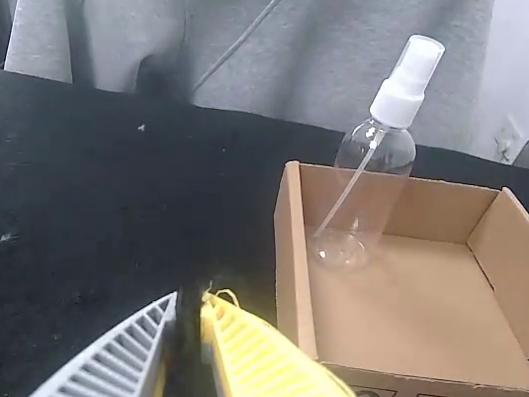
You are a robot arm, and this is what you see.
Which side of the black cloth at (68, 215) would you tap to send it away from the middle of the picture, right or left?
right
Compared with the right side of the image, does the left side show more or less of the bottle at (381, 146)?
less
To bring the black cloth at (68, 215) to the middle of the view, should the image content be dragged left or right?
right
